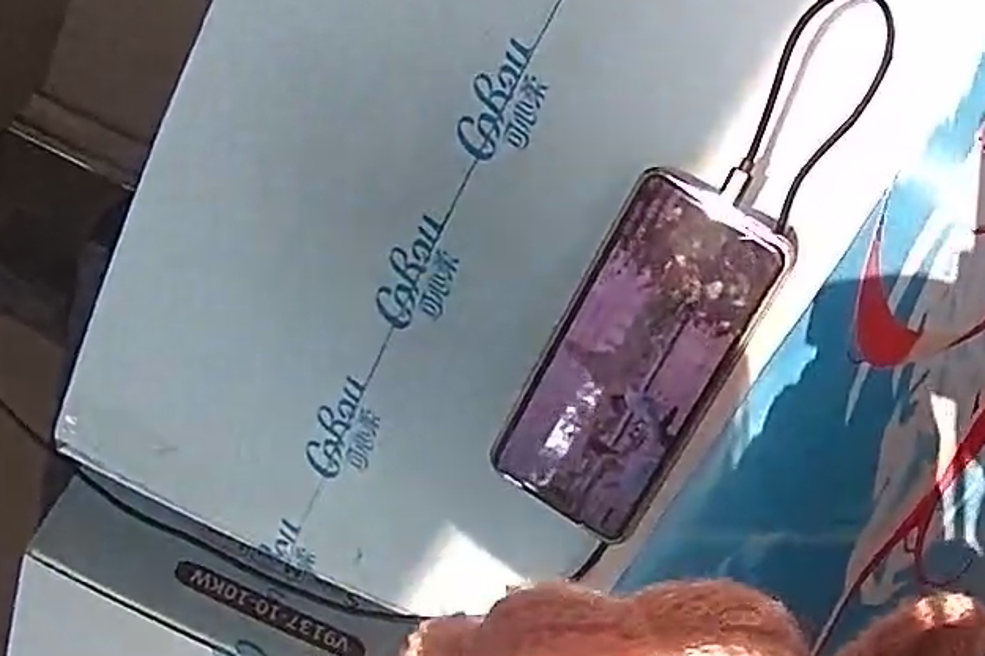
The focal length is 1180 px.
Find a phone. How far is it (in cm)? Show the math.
Pixel: (686, 267)
Edge pixels: (553, 506), (727, 201)
Size in the image = √((727 − 553)² + (506 − 201)²) = 351 px
Real size ≈ 16.1 cm
Depth = focal length × real size ÷ size in the image = 1180 × 16.1 ÷ 351 = 54.1 cm
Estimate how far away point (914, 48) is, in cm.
45.4
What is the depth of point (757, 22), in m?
0.476
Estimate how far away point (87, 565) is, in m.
0.586
